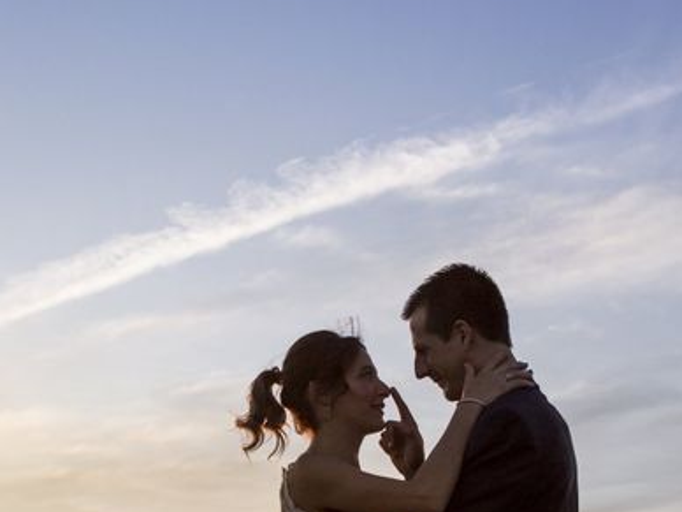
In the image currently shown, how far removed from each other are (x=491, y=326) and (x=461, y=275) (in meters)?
0.15

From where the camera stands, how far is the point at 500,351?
3.83m

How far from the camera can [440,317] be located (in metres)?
3.83

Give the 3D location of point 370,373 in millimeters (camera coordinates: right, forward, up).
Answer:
(81, 4381, -332)

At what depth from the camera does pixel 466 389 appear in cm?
377

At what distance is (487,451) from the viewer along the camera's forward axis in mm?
3573

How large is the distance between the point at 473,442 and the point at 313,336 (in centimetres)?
95

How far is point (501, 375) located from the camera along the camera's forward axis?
148 inches

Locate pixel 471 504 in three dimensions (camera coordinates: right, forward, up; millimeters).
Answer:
(295, 3520, -560)

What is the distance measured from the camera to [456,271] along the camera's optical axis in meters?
3.87

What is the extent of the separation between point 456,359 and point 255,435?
0.90m

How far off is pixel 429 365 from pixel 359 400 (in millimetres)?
516

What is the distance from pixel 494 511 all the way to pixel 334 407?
0.94 metres

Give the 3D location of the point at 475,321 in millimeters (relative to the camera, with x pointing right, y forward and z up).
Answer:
(328, 3830, -160)

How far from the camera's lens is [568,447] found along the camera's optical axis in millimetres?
3674

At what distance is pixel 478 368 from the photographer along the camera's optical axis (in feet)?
12.5

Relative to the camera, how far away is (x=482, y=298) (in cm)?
385
